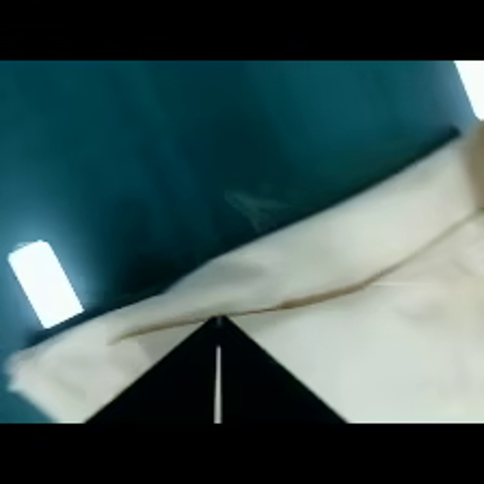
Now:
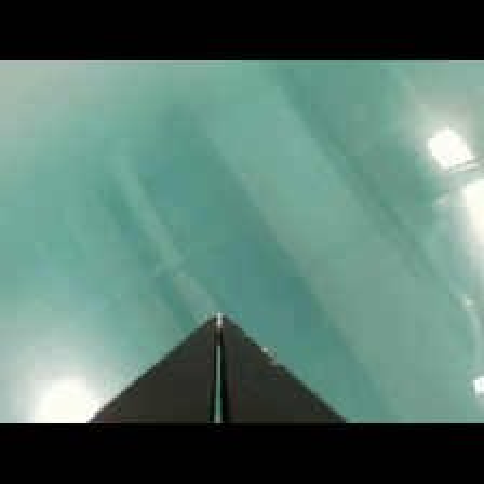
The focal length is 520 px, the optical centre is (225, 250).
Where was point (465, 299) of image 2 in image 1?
out of view
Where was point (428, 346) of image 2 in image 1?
out of view
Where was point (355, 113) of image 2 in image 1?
out of view
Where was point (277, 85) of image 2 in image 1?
out of view
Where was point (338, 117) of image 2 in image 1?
out of view
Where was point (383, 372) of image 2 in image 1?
out of view
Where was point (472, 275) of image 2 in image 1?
out of view
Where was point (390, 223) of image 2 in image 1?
out of view
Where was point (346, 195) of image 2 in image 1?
out of view
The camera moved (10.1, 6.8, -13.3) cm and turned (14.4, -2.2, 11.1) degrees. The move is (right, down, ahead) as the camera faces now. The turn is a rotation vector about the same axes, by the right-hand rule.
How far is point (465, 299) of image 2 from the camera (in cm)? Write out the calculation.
Match in image 1: out of view, so can't triangulate
Estimated depth ≈ 44.6 cm
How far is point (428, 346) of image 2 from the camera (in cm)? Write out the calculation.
Match in image 1: out of view, so can't triangulate
Estimated depth ≈ 43.5 cm
